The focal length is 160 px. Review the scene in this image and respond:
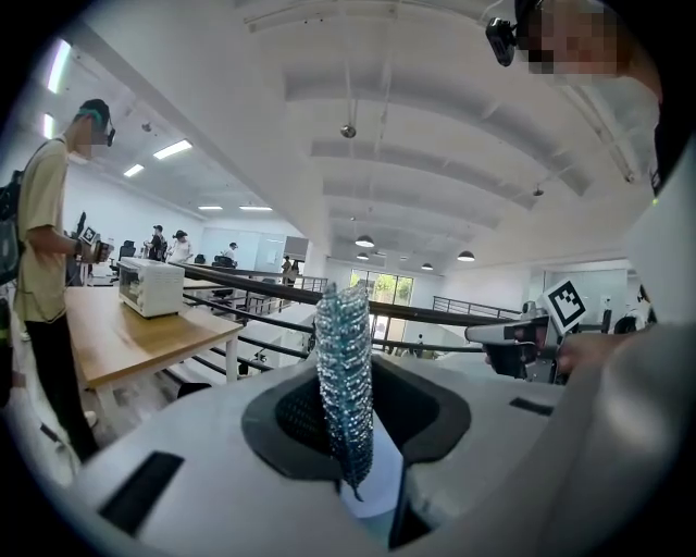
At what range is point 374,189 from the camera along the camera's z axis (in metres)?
4.347

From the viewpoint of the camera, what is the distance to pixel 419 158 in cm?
294.8

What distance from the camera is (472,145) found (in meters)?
2.135

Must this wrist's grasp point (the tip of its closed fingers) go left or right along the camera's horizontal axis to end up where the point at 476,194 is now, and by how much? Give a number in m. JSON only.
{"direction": "right", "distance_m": 3.285}

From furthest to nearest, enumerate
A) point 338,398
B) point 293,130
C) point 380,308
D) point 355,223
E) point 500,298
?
1. point 355,223
2. point 500,298
3. point 293,130
4. point 380,308
5. point 338,398

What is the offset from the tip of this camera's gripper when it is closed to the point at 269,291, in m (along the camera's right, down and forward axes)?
(-0.511, 0.028, 0.859)

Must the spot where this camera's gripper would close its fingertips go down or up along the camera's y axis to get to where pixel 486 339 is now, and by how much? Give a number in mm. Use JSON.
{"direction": "down", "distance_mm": 37}

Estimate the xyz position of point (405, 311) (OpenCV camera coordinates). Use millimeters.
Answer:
(330, 200, 940)

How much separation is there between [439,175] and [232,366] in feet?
15.490

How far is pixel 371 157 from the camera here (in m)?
3.141

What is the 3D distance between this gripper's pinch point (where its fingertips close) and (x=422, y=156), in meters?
4.123

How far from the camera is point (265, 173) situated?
2094 mm

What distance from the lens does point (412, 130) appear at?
2.243 m

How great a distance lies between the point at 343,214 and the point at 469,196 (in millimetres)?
4131

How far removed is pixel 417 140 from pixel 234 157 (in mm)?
3091

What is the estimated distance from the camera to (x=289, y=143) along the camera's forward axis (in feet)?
7.734

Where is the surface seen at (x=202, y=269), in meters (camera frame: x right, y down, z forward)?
(-1.129, -0.068, 1.020)

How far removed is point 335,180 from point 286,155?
1.975 metres

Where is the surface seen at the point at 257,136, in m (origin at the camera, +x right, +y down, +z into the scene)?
(-1.218, -1.872, 1.600)

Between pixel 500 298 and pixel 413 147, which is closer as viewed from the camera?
pixel 413 147

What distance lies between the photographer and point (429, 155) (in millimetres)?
2783

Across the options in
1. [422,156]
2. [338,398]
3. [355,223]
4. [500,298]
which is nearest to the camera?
[338,398]

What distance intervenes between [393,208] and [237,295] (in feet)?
15.784

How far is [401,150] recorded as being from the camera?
9.366 ft

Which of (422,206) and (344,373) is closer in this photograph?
(344,373)

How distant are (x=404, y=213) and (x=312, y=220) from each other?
295.8cm

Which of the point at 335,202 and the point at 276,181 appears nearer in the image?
the point at 276,181
